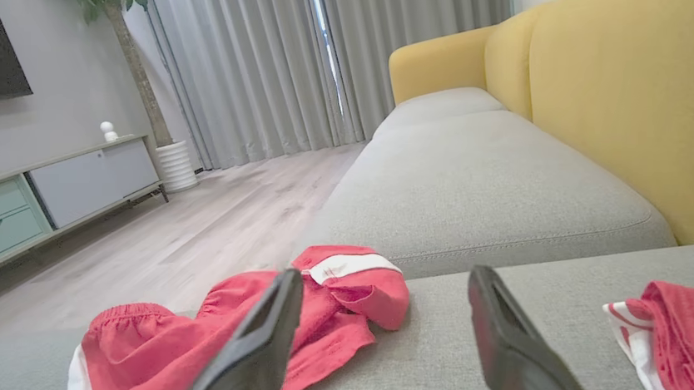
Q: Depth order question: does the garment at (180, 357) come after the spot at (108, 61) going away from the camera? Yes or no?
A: No.
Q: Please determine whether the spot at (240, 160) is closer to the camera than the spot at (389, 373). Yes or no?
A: No.
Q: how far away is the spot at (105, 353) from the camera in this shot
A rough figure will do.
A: 0.3 m.
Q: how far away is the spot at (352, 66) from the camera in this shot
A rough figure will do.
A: 3.6 m.
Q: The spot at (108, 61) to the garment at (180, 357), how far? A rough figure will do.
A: 3.6 m.
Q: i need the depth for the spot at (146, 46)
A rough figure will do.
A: 3.7 m.
